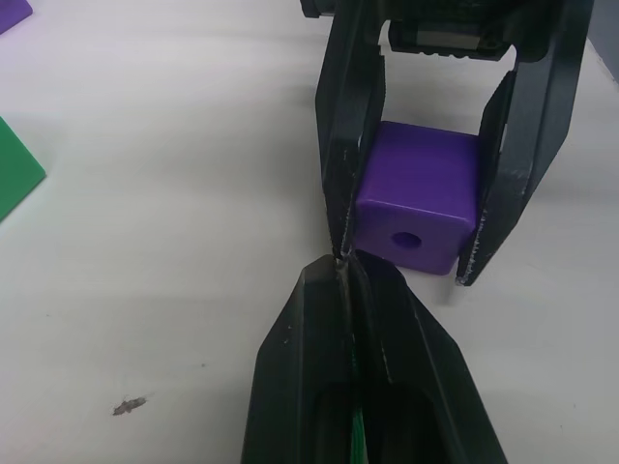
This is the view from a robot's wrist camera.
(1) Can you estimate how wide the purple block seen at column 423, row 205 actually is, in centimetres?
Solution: 2.8 cm
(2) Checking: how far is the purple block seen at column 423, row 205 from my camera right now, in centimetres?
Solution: 8.9 cm
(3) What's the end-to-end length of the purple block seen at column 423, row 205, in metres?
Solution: 0.039 m
